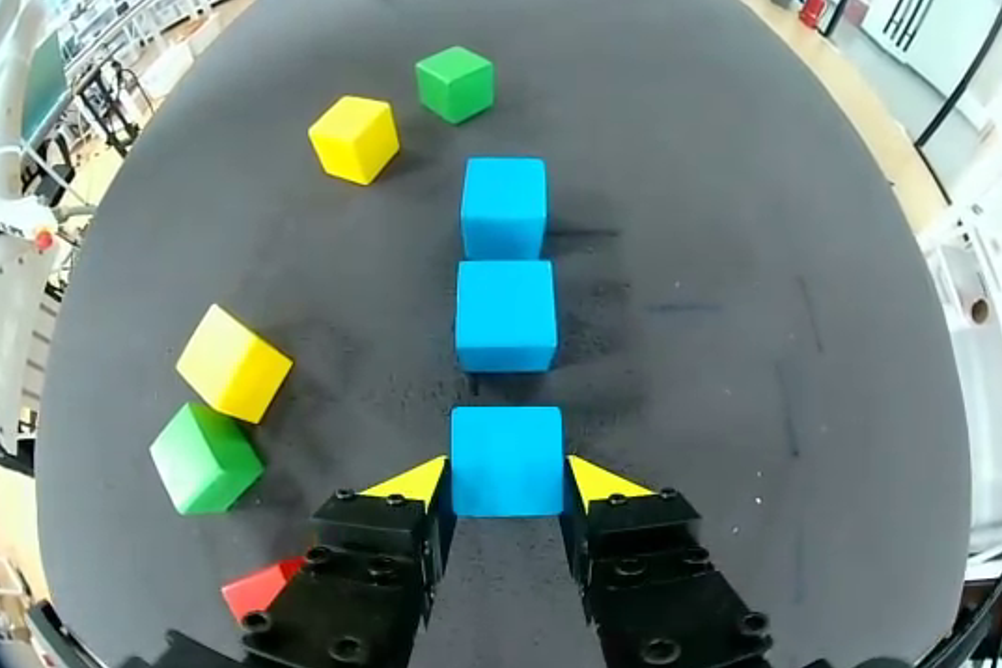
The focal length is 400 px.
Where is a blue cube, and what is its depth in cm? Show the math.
Pixel: (506, 448)
Opposite edges: (450, 461), (562, 461)
Size in the image = 562 - 450 = 112 px
True size ~ 3.0 cm
Depth = focal length * true size / size in the image = 400 * 3.0 / 112 = 10.7 cm
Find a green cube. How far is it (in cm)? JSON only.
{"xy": [458, 79], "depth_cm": 16.7}
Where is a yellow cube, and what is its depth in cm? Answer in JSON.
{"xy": [230, 364], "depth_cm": 10.6}
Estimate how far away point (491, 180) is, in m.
0.138
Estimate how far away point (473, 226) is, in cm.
13.6
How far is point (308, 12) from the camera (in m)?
0.274
